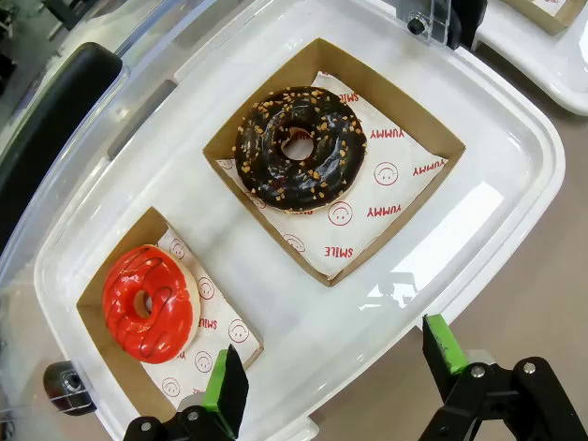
Taking depth into account, the surface at (502, 30) and the red donut near (148, 303) are 38.1 cm apart.
Out of the surface at (531, 372) and the surface at (476, 176), the one further from the camera is the surface at (476, 176).
From where the picture was taken, the red donut near (148, 303) is about 24.6 cm away.
The surface at (502, 30) is at a depth of 22.7 cm.
The camera depth at the surface at (440, 80) is 23.4 cm.
